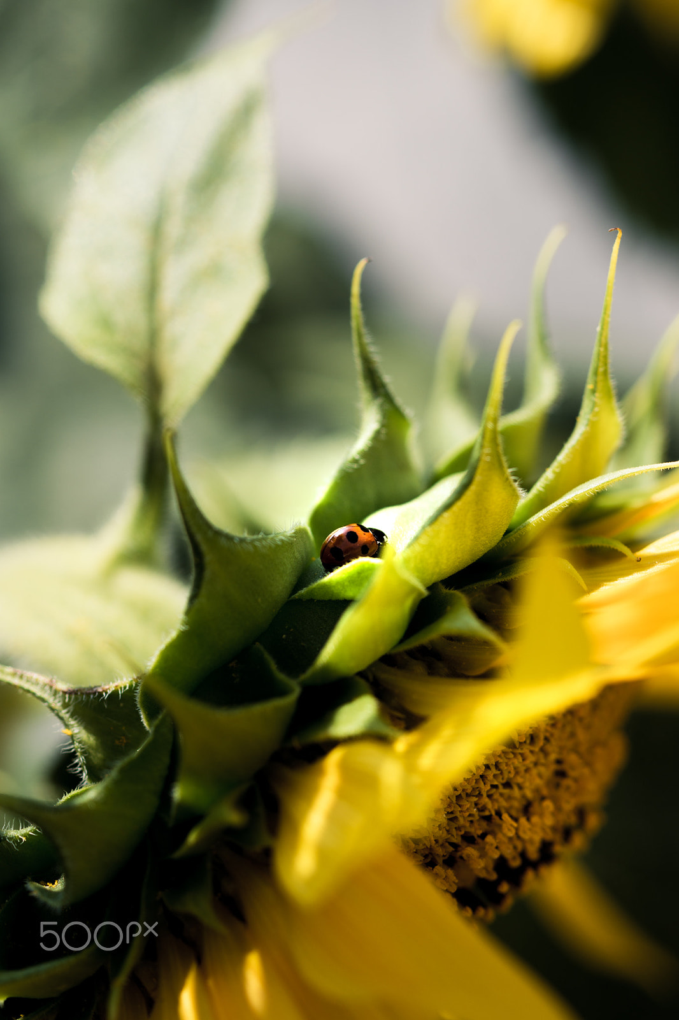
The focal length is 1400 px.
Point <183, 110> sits 181 mm from the camera.
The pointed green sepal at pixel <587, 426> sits 155 mm from the camera.
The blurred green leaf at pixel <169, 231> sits 177 mm from the camera.
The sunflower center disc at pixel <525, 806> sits 164 mm from the camera.
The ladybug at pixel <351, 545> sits 144 mm from the camera.
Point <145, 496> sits 194 mm from the camera.
